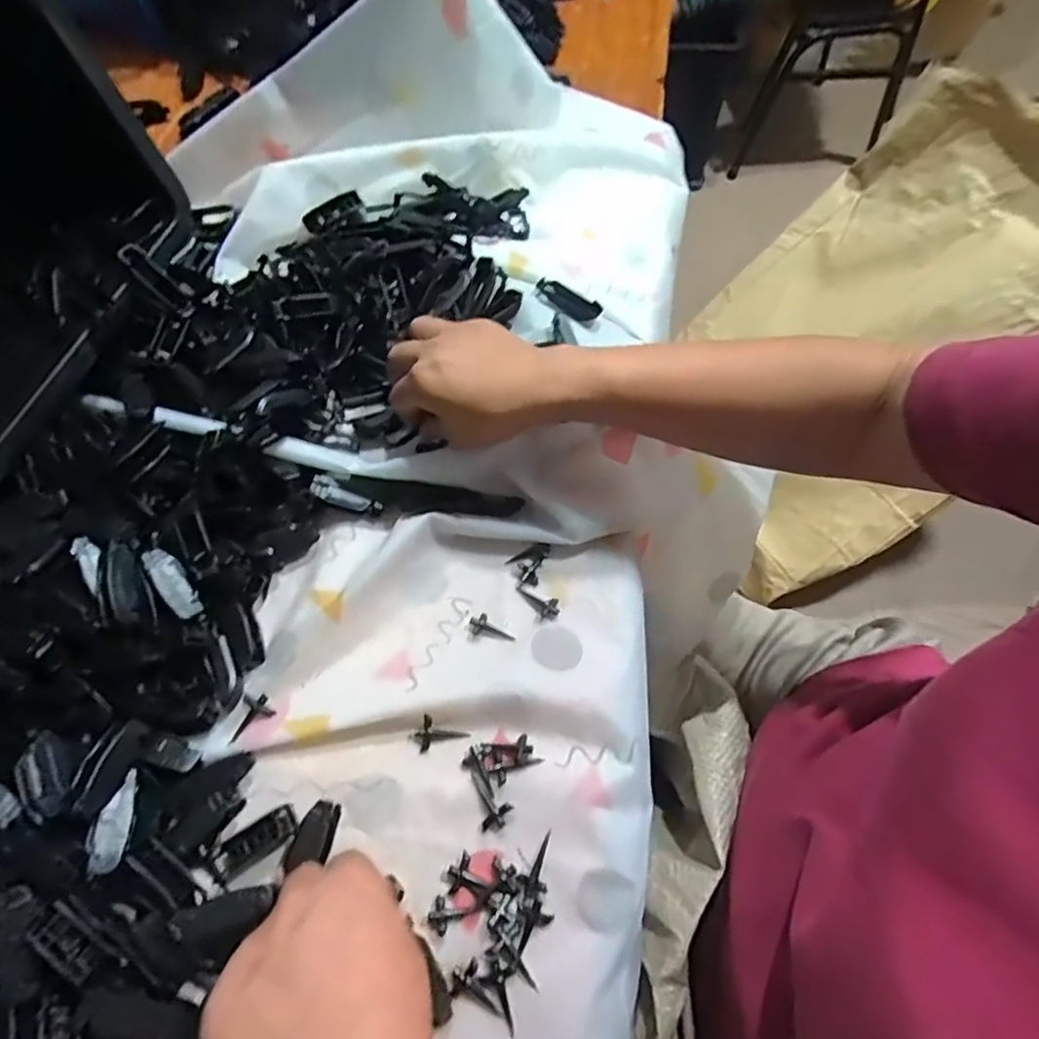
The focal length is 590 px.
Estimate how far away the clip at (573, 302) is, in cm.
48.2
